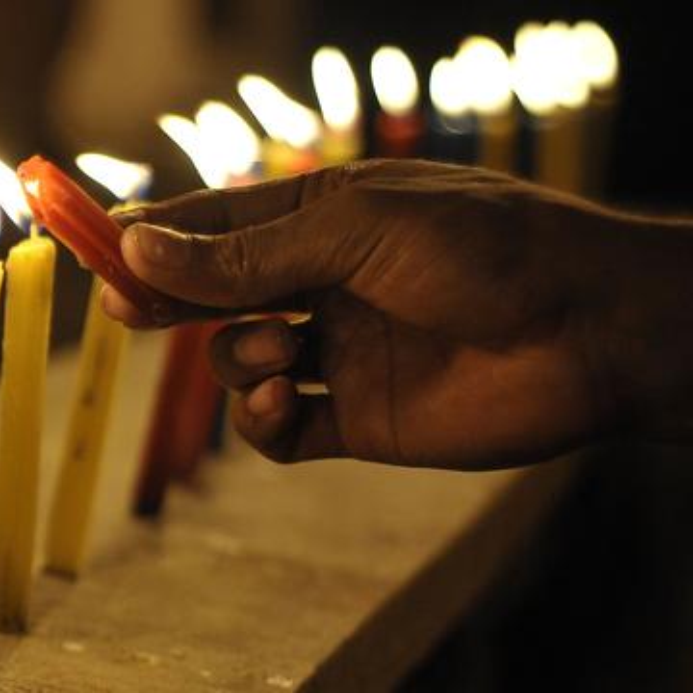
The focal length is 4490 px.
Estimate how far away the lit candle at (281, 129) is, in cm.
160.1
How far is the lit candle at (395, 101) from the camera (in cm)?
184.1
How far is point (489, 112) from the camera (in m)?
2.12
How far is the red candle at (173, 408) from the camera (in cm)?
149.6
